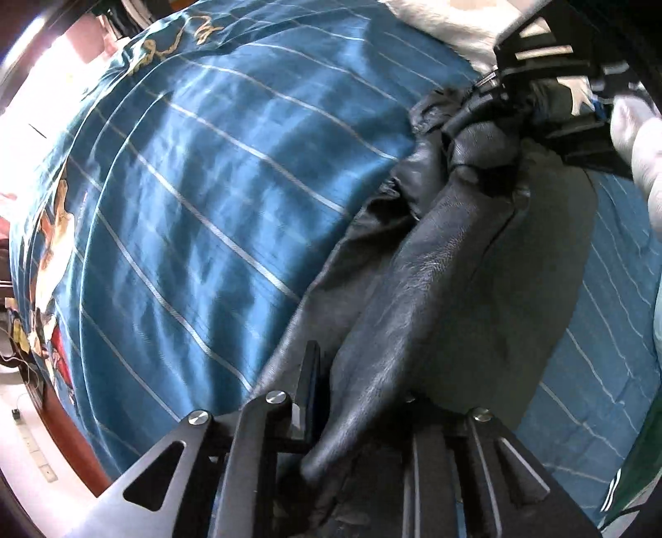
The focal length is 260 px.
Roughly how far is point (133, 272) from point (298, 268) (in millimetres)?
141

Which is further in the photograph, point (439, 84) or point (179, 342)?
point (439, 84)

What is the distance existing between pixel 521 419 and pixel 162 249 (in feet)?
1.121

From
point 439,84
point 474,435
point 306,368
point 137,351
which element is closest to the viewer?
point 474,435

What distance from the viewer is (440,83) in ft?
0.669

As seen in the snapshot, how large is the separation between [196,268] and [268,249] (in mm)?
56

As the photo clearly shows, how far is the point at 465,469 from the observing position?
5.4 cm

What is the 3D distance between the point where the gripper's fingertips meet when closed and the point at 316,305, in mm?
34

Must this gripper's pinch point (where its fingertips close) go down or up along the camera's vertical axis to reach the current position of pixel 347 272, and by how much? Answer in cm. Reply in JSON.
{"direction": "up", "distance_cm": 4.1}

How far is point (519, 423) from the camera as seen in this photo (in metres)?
0.157

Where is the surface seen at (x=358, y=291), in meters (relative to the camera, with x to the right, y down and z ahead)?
(0.016, 0.006, 0.158)

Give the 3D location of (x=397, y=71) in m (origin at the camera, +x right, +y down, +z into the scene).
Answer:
(0.072, -0.233, 0.202)

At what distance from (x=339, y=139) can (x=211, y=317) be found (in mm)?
170

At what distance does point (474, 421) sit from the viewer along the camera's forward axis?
0.066 meters

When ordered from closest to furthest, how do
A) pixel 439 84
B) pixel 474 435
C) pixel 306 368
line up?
1. pixel 474 435
2. pixel 306 368
3. pixel 439 84

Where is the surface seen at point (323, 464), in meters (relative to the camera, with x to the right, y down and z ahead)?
(-0.003, 0.059, 0.067)

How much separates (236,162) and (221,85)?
121 mm

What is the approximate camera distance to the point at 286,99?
19.1 centimetres

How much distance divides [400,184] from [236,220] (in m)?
0.121

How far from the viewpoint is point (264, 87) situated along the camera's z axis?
192 millimetres

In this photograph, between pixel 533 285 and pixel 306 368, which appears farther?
pixel 533 285

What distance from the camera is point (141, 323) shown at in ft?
0.513

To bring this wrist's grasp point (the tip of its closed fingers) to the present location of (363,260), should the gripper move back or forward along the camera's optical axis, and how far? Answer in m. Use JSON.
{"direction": "forward", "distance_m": 0.032}

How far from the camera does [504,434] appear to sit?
0.056 metres

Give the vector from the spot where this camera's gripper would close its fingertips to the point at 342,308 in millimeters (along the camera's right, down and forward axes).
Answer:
(6, -18, 24)

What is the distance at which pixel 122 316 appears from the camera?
0.155 metres

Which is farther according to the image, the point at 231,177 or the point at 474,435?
the point at 231,177
